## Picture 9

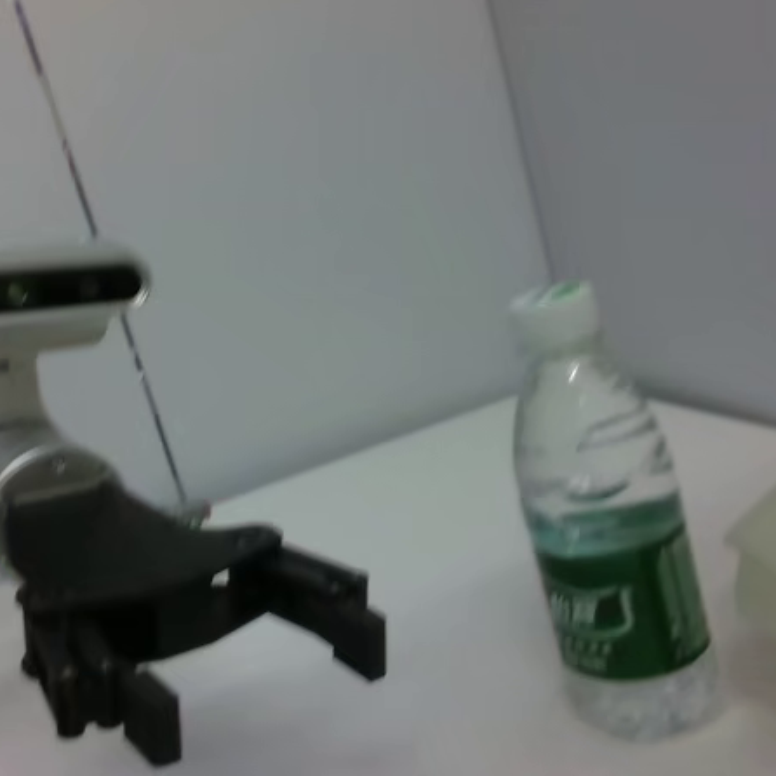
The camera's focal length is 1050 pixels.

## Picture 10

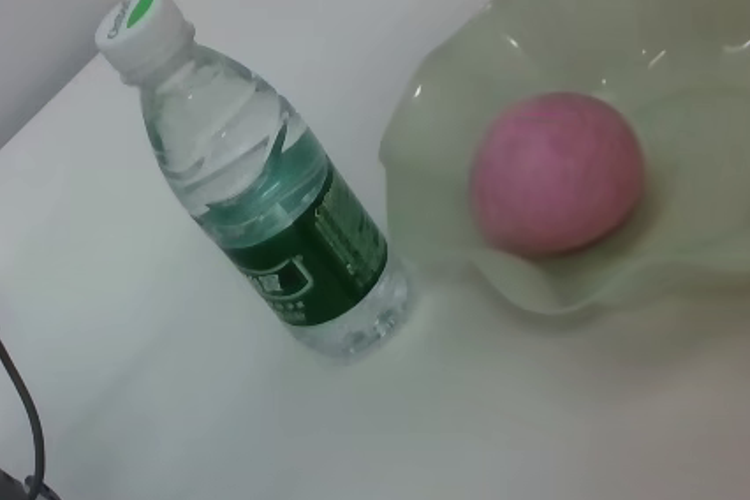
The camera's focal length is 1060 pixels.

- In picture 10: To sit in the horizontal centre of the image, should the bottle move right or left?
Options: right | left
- right
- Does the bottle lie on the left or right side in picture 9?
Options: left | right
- right
